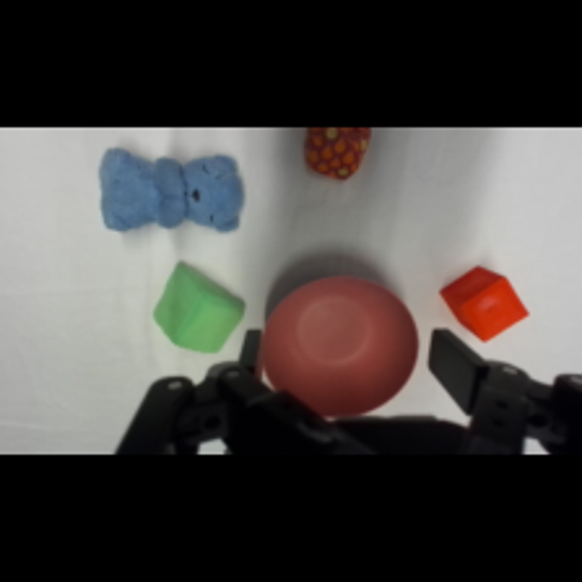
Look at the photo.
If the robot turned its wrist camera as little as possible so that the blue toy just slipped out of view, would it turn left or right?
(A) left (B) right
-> (B)
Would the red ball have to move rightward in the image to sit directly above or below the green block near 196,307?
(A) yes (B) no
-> (B)
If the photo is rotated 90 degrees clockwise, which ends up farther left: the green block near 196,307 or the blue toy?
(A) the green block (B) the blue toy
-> (A)
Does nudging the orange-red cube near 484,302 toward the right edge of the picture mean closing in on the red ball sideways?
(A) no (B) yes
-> (A)
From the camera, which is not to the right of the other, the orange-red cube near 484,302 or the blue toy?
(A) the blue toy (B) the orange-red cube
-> (A)
